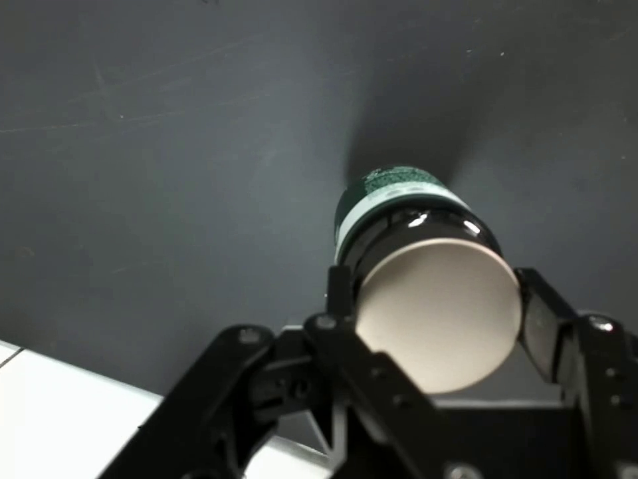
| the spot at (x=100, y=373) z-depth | 14.9 in |
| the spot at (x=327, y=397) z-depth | 4.5 in |
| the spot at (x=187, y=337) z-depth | 14.1 in |
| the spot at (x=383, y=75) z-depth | 10.9 in |
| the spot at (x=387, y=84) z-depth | 11.0 in |
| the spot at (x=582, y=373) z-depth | 3.7 in |
